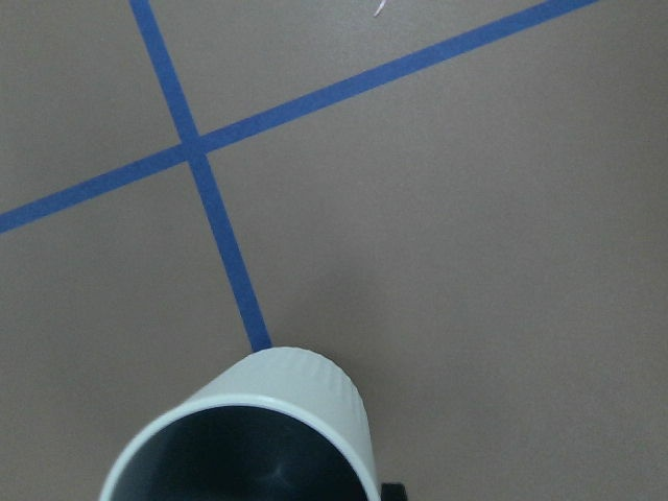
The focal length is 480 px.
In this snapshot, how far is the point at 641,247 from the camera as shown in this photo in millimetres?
229

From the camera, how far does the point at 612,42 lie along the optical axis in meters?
0.241

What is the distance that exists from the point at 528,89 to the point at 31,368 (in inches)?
11.13

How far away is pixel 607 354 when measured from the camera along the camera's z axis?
224 mm

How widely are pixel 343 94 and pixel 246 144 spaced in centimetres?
5.6

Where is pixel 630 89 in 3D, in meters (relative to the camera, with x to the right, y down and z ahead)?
(0.146, -0.079, 0.237)

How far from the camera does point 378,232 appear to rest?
236mm

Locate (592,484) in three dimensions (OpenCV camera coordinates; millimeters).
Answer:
(117, 107, 218)

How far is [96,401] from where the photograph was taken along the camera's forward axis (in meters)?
0.234

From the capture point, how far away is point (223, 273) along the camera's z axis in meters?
0.238

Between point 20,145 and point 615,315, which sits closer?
point 615,315

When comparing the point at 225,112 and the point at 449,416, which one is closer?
the point at 449,416

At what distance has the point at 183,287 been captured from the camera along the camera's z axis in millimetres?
238

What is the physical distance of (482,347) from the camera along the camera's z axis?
0.228 meters

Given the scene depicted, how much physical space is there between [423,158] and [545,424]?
0.452ft

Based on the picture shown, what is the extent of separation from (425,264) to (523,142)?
3.05 inches

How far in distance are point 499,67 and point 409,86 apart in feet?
0.150

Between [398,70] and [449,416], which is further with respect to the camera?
[398,70]

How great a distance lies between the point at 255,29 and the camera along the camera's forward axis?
252 millimetres

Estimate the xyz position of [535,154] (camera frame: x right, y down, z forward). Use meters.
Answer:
(0.098, -0.046, 0.236)
